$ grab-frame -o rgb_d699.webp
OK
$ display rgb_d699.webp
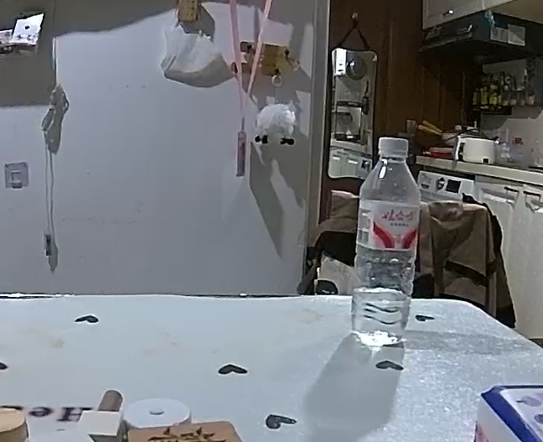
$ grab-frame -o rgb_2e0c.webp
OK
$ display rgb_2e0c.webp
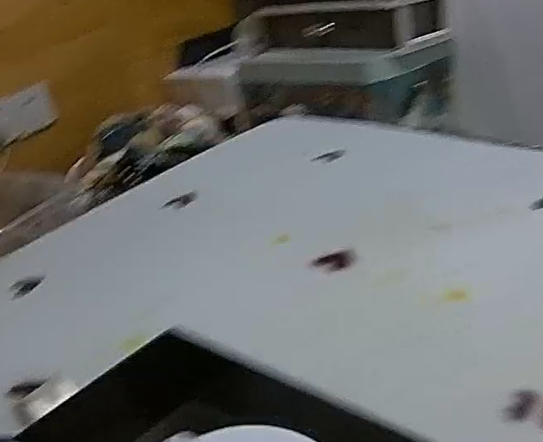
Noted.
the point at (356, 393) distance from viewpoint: 0.33m
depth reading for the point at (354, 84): 1.09m
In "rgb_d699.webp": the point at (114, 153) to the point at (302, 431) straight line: 1.02m
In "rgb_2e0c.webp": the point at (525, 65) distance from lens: 1.15m
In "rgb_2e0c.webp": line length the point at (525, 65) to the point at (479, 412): 1.03m
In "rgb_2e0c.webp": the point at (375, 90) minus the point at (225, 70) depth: -0.21m
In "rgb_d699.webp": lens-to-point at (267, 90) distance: 1.37m
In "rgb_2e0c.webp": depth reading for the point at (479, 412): 0.30m
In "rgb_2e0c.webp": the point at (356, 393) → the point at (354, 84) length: 0.83m
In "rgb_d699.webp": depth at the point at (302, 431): 0.46m
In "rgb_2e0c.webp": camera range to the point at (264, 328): 0.40m
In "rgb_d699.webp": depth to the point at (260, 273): 1.43m
